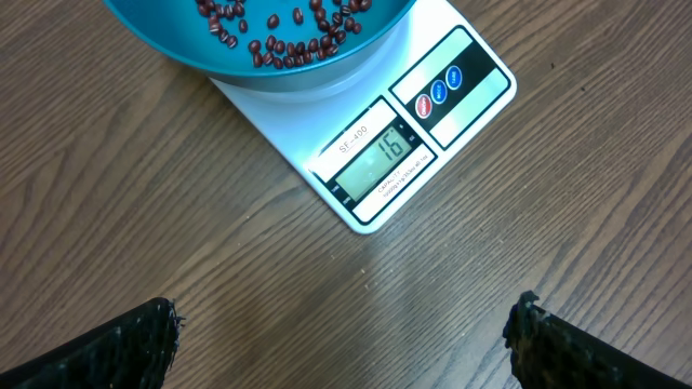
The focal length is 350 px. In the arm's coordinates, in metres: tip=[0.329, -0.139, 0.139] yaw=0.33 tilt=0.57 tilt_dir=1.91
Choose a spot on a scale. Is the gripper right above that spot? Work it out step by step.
Scale: pixel (369, 131)
Where the gripper would land: (347, 269)
Offset right in the picture ≈ 0.014 m
Offset up in the picture ≈ 0.089 m
Picture right, in the arm's axes = (cos(yaw), sin(yaw)) = (cos(0.33), sin(0.33)) = (0.946, 0.324)
Picture up, in the arm's axes = (-sin(yaw), cos(yaw)) = (-0.324, 0.946)
Move = offset right × picture right + offset up × picture up = 0.014 × (0.946, 0.324) + 0.089 × (-0.324, 0.946) = (-0.016, 0.089) m
Target = tip + move = (0.329, -0.139) + (-0.016, 0.089) = (0.313, -0.050) m
Distance to move = √((-0.016)² + 0.089²) = 0.090 m
Lined up (within 0.02 m)? 0.090 ≥ 0.02, so no
